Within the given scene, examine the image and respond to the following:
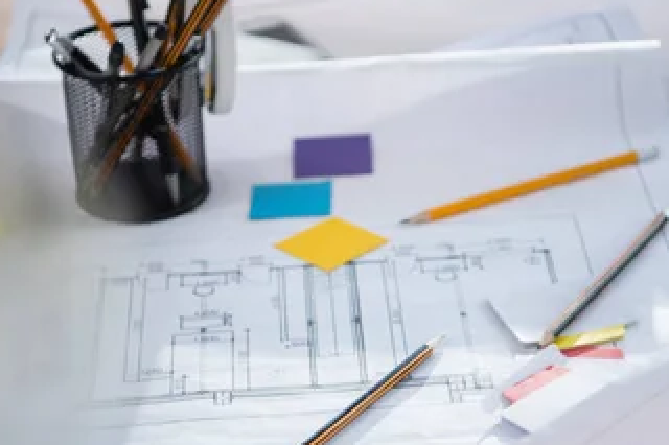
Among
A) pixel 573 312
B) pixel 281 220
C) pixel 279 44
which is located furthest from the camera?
pixel 279 44

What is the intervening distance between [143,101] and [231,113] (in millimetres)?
119

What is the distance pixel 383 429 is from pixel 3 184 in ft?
1.10

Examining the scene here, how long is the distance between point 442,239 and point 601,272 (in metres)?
0.10

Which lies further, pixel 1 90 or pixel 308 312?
pixel 1 90

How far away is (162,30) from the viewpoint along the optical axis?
0.75 meters

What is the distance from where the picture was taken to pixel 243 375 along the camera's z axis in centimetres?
62

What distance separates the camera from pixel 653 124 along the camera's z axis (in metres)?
0.83

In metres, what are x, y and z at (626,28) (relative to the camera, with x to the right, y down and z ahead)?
(0.20, -0.13, 0.90)

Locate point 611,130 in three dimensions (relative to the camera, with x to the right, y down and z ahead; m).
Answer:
(0.18, -0.06, 0.83)

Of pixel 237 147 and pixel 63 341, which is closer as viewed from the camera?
pixel 63 341

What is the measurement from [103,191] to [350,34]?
0.24 m

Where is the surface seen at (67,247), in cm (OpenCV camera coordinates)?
(-15, 1, 73)

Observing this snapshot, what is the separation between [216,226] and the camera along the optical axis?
757 mm

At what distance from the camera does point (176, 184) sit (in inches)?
30.3

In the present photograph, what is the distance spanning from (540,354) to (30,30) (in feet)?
1.52

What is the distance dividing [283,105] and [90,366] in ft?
0.91

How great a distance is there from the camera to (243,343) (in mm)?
644

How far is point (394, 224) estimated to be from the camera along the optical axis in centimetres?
75

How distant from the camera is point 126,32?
2.65 ft

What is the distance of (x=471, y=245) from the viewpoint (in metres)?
0.73

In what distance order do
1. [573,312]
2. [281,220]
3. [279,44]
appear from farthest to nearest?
1. [279,44]
2. [281,220]
3. [573,312]

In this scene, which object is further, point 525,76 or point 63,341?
point 525,76
